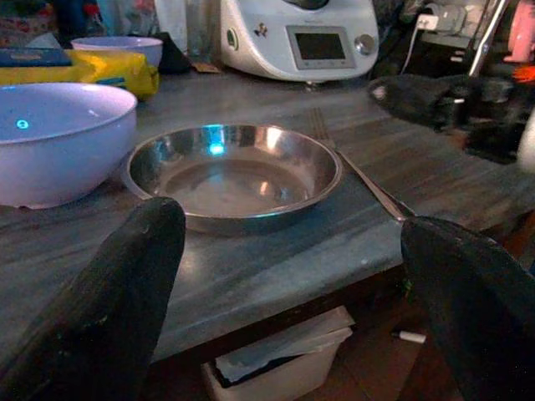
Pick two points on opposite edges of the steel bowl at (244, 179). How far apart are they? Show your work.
True size ≈ 14.3 cm
Edge pixels: (123, 177), (338, 182)
Size in the image = √((338 - 123)² + (182 - 177)²) = 215 px
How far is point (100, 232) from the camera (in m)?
0.218
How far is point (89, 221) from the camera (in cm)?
22.6
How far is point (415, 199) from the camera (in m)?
0.274
